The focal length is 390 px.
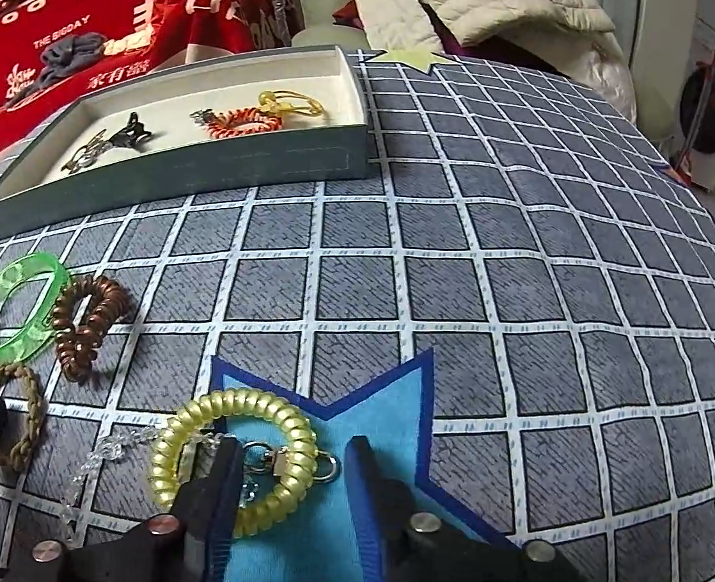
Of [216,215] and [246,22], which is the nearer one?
[216,215]

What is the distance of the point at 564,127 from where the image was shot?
313 mm

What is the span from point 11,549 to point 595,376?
0.257 m

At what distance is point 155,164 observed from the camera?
20.2 centimetres

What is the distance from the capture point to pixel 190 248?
19.1 centimetres

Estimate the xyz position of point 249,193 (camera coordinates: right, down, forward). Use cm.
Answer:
(-6.1, -5.9, 22.2)

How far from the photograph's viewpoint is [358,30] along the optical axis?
72.0cm

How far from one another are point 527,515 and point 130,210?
265 mm

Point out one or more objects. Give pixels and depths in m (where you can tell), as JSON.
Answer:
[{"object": "clear bead chain", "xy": [98, 465]}, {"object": "yellow coil band", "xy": [302, 467]}, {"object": "table", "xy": [526, 299], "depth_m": 0.172}]

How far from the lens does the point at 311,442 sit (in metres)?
0.119

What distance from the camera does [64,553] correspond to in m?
0.047

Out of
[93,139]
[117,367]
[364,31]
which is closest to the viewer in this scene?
[117,367]

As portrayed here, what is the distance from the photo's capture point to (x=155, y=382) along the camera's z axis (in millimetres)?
140

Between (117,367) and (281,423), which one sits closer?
(281,423)

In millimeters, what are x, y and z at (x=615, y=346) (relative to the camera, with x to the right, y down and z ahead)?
(124, 20, 156)

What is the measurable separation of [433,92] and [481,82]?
81mm

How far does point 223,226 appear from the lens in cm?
20.1
